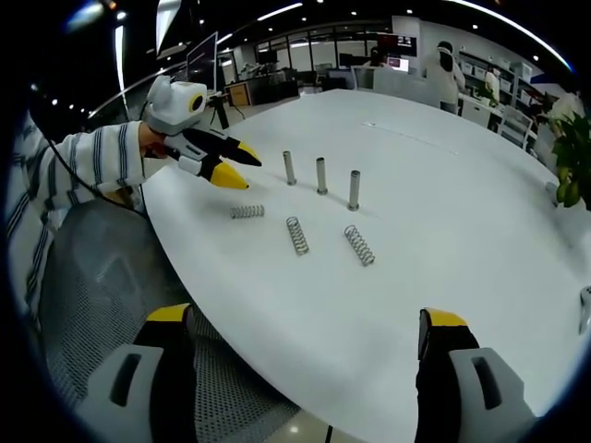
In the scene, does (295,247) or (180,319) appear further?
(295,247)

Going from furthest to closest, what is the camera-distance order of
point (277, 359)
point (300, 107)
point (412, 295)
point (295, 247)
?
point (300, 107), point (295, 247), point (412, 295), point (277, 359)

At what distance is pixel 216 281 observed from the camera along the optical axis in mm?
214

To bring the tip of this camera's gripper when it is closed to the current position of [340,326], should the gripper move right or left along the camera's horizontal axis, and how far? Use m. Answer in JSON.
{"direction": "right", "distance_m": 0.031}

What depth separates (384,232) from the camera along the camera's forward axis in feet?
0.768

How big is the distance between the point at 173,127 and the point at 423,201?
0.369 meters

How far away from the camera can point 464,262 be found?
0.601 ft

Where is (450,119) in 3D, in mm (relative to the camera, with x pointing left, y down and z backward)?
(-643, -466, -580)

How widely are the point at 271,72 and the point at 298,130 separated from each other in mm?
5191

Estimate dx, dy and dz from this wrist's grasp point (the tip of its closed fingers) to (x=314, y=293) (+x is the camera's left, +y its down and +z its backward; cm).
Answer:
(-0.7, 0.8, -6.7)

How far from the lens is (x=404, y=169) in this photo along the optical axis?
0.325m

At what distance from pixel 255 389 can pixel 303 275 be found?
136mm

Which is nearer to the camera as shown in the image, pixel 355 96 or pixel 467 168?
pixel 467 168

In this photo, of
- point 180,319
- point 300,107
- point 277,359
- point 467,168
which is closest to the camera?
point 180,319

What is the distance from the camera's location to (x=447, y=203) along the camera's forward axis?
0.254 m

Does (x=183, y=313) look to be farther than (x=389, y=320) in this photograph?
No

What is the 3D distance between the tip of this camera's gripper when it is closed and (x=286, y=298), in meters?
0.072

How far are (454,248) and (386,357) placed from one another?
165 millimetres

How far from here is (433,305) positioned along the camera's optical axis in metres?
0.160

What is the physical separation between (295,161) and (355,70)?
2.308 meters

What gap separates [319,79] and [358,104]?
4909mm

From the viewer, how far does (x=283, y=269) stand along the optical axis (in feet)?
0.708

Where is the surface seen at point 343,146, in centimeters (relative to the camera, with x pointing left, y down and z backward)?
(-8.8, -17.7, -40.4)

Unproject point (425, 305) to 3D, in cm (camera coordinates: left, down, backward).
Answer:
(-12.7, 8.3, -16.2)

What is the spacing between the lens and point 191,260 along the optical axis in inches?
9.39

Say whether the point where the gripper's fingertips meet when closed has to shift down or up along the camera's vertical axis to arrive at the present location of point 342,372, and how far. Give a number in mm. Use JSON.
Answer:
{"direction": "down", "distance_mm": 68}

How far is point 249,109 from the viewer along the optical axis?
3851 mm
